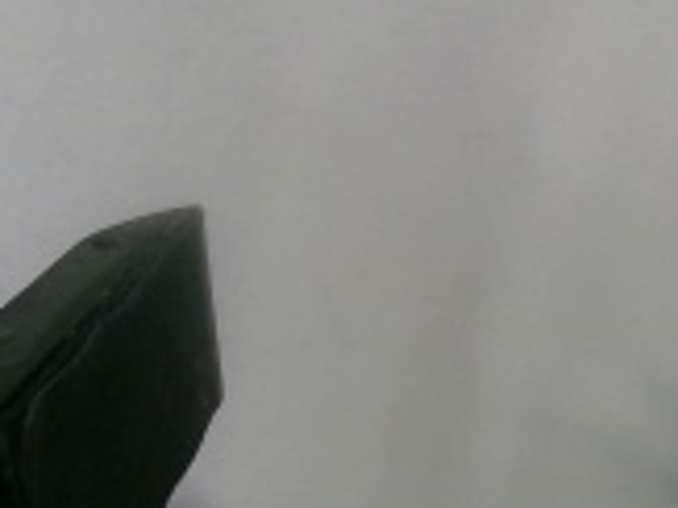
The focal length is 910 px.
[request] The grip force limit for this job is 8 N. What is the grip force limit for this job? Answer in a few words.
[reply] 8 N
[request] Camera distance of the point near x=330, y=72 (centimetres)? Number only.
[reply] 24.7
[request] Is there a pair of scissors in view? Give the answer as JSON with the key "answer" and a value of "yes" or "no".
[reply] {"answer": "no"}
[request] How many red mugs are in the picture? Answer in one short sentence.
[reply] There are no red mugs in the picture.
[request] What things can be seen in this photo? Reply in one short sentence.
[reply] A dark, angular piece, probably part of the gripper, is in front of a plain pale grey surface.
